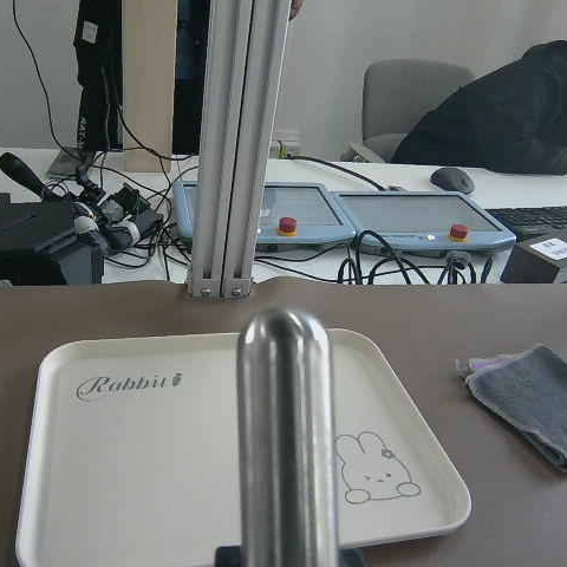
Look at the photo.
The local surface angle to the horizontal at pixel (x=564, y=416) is 4 degrees.
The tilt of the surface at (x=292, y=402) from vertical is 45 degrees.
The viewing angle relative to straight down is 59 degrees.
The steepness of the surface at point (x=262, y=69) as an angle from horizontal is 89 degrees.
